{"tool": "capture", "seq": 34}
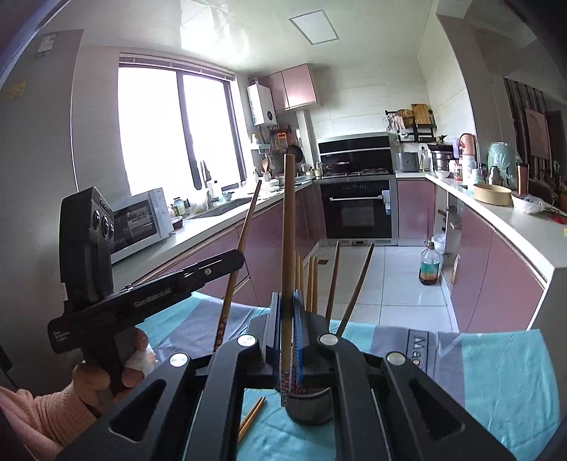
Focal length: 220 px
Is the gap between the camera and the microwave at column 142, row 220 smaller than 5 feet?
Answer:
yes
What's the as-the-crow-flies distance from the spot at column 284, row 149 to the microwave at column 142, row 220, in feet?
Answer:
roughly 7 feet
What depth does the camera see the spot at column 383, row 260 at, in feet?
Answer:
roughly 7 feet
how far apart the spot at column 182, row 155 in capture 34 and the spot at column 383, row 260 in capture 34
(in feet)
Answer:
roughly 7 feet
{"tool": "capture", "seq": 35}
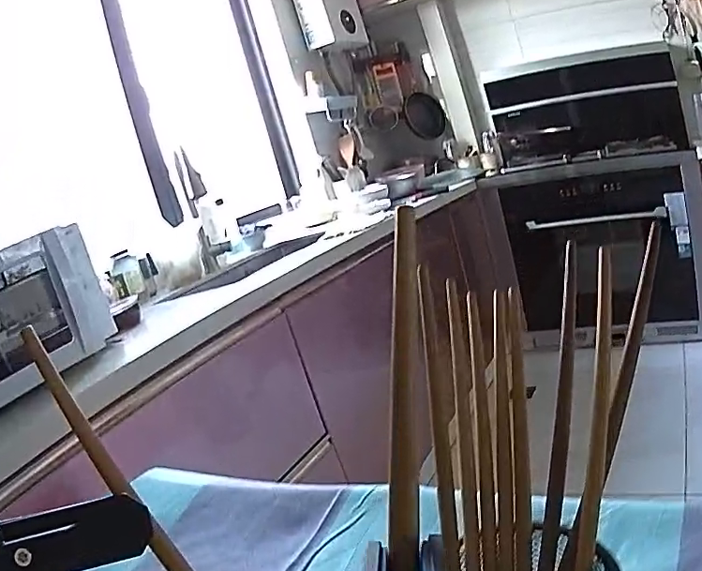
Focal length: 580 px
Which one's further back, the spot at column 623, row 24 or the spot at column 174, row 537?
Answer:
the spot at column 623, row 24
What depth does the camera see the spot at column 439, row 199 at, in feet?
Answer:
roughly 7 feet
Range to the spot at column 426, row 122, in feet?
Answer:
roughly 9 feet
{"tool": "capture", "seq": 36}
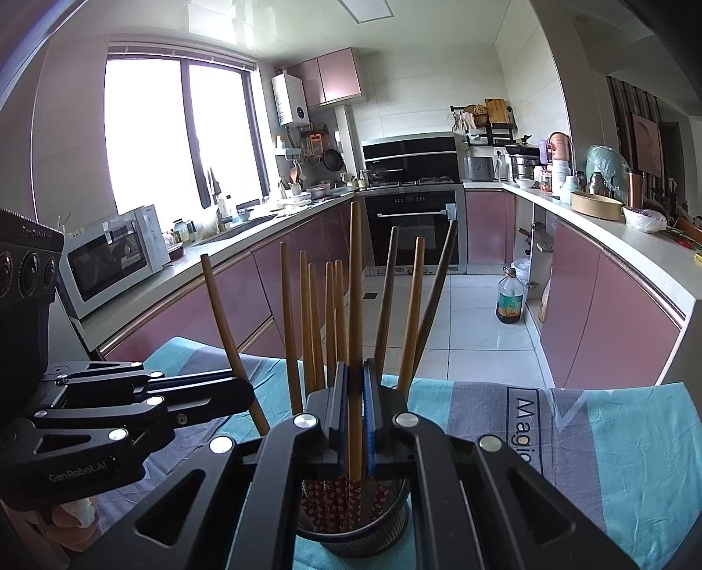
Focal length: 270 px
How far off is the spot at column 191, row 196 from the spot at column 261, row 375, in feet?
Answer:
roughly 5 feet
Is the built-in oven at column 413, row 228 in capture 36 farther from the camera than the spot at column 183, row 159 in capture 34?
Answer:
yes
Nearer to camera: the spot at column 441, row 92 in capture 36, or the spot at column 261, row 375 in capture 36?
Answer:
the spot at column 261, row 375 in capture 36
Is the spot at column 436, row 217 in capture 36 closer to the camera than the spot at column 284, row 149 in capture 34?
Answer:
yes
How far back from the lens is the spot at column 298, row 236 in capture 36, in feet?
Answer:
roughly 5 feet
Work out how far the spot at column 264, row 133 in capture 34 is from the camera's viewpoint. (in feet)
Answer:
roughly 8 feet
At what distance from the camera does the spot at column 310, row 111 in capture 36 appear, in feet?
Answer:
roughly 7 feet
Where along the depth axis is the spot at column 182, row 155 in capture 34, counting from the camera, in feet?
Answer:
roughly 5 feet
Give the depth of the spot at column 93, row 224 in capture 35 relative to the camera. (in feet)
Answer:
roughly 5 feet
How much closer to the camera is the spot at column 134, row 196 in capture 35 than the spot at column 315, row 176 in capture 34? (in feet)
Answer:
2 feet
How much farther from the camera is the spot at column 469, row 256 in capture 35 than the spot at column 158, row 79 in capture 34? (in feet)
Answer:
3 feet
